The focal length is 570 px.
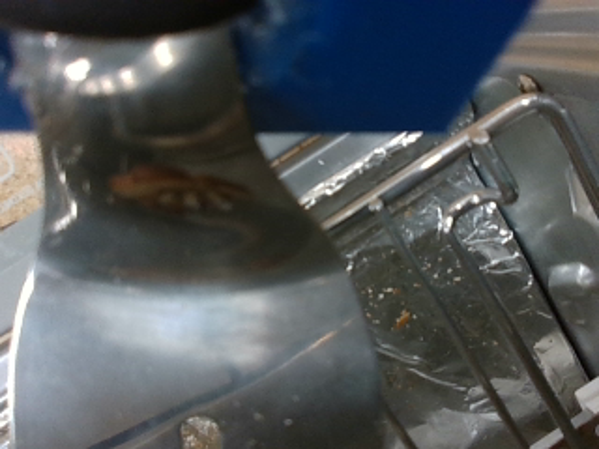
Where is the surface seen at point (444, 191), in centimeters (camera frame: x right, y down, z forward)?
(3.8, -0.9, 16.1)

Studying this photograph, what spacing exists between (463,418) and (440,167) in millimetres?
114

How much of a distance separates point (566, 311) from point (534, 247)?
0.069 ft

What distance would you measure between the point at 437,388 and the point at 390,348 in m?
0.021

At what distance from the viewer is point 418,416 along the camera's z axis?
0.180m

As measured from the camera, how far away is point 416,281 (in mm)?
169

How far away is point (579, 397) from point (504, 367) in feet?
0.074

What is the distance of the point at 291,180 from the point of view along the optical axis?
14.1 cm

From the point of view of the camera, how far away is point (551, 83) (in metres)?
0.102

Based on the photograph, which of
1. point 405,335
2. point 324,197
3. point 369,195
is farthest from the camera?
point 405,335

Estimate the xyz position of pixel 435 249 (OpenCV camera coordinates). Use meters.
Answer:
(0.037, 0.008, 0.166)

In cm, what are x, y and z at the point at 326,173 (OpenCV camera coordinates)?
(0.4, -1.2, 14.1)

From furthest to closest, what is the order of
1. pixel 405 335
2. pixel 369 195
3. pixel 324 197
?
pixel 405 335
pixel 324 197
pixel 369 195

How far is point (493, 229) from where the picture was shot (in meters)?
0.165

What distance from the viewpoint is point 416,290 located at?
16.9 cm

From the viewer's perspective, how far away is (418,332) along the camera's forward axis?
173 millimetres

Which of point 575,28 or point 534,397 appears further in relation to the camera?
point 534,397

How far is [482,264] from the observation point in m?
0.167

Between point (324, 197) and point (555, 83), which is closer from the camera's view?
point (555, 83)

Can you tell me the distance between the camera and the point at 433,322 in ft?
0.567

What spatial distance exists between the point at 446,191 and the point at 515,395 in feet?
0.232

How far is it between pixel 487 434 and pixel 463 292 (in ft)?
0.164

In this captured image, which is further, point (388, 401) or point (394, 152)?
point (388, 401)
